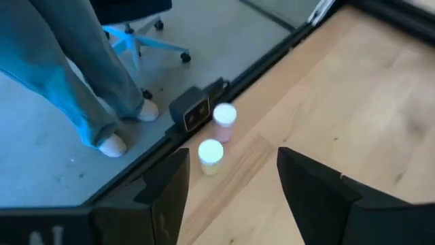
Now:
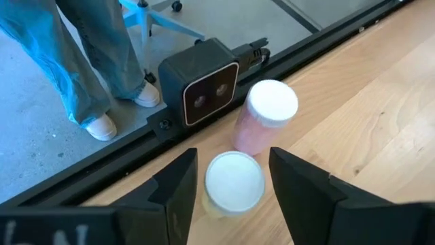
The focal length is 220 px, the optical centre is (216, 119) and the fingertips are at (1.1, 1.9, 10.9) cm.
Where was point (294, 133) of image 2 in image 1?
[247, 126]
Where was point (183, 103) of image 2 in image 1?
[184, 121]
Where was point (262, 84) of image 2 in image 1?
[219, 107]
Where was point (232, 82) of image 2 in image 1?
[206, 106]
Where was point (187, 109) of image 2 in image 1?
[186, 124]
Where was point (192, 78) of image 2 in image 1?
[186, 109]
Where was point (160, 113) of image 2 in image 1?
[172, 128]
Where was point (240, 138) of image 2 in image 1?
[215, 133]
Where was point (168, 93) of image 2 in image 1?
[175, 117]
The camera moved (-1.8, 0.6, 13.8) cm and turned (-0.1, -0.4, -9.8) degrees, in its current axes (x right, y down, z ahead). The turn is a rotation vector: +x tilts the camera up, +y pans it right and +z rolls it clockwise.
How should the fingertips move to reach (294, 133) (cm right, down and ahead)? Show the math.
In image 1: (247, 126)
Lens distortion: small
Corrected for the turn = (247, 126) rotated by (0.1, 0.4, 9.8) degrees = (247, 131)
Disparity in x = 247 − 294 = -47 px
Pixels from centre = 247 − 216 = 31 px
Depth = (focal length × move right − pixels from centre × move ahead) / disparity = (220 × (-1.8) − 31 × 13.8) / (-47) = (-396 − 427.8) / (-47) = -823.8 / (-47) = 17.5 cm
Right of the camera = (x − centre x) × depth / focal length = (294 − 216) × 17.5 / 220 = 6.2 cm
Down from the camera = (y − centre y) × depth / focal length = (133 − 119) × 17.5 / 220 = 1.1 cm
Offset = (right, down, depth) − fingertips = (6.2, 1.1, 17.5) − (1.1, 1.9, 10.9) = (5.1, -0.8, 6.6) cm
Between the fingers? no
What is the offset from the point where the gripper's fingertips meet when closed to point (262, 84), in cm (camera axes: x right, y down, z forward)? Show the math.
In image 1: (219, 107)
Lens distortion: small
Corrected for the turn = (219, 107) rotated by (0.1, 0.4, 9.8) degrees = (223, 107)
Disparity in x = 223 − 262 = -39 px
Pixels from centre = 223 − 216 = 7 px
Depth = (focal length × move right − pixels from centre × move ahead) / disparity = (220 × (-1.8) − 7 × 13.8) / (-39) = (-396 − 96.6) / (-39) = -492.6 / (-39) = 12.6 cm
Right of the camera = (x − centre x) × depth / focal length = (262 − 216) × 12.6 / 220 = 2.6 cm
Down from the camera = (y − centre y) × depth / focal length = (84 − 119) × 12.6 / 220 = -2.0 cm
Offset = (right, down, depth) − fingertips = (2.6, -2.0, 12.6) − (1.1, 1.9, 10.9) = (1.5, -3.9, 1.7) cm
Between the fingers? no
